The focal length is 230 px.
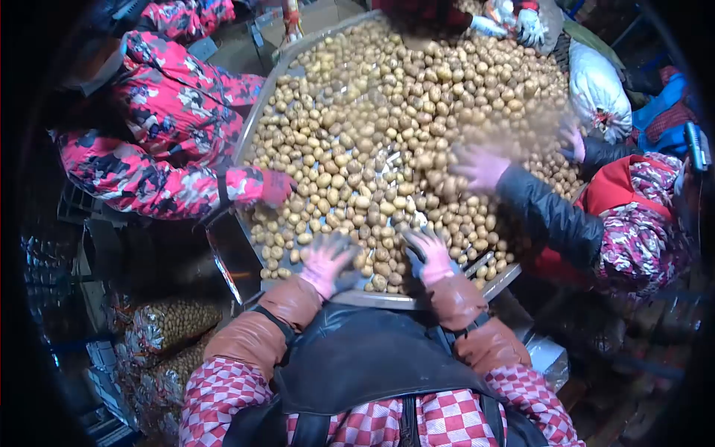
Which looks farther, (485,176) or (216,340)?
(485,176)

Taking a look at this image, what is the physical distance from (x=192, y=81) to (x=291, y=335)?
0.627 m

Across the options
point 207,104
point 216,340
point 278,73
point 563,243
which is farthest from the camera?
point 278,73

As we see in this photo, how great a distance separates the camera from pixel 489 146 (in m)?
0.511

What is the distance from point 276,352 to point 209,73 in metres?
0.732

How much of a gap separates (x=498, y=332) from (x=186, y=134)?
80.7cm

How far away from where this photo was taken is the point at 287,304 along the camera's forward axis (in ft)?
1.356

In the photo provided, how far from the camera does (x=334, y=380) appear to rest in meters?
0.192

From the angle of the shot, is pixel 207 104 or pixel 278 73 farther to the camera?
pixel 278 73

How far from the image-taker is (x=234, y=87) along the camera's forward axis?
55.1 cm

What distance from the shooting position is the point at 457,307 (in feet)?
1.291

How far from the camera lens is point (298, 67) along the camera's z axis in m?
0.641

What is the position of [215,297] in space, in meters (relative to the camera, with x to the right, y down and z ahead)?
(-1.190, 0.558, 1.374)

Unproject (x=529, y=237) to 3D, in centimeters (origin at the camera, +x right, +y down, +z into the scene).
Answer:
(41.9, 3.7, 50.9)

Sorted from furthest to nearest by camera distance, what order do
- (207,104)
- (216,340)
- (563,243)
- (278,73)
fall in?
(278,73) → (207,104) → (563,243) → (216,340)

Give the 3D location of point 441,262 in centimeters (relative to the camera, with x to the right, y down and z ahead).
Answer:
(14.3, 8.0, 46.0)

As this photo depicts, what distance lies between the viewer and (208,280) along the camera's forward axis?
1.333 meters

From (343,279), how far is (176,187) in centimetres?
42.5

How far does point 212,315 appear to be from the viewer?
1165 millimetres

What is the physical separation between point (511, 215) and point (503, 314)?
0.617m

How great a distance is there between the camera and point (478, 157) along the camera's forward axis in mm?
523

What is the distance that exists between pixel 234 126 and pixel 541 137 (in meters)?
0.949
